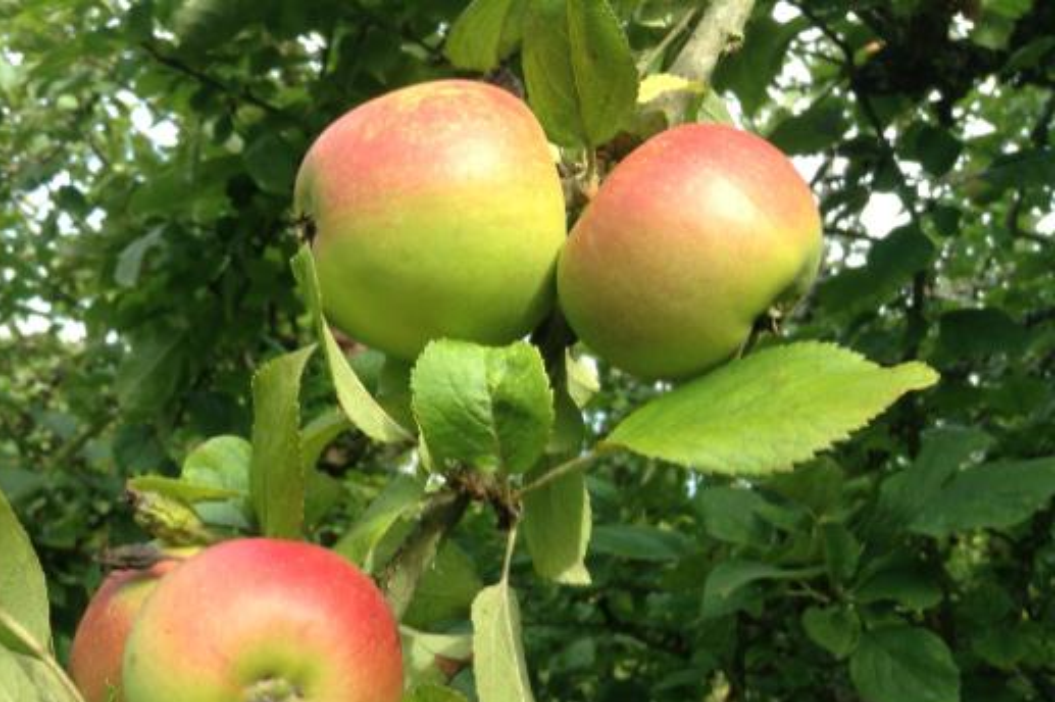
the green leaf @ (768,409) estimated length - 8.5cm
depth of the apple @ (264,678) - 50.6cm
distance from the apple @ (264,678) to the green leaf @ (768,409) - 14.3cm
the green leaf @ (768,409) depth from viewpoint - 52.0cm
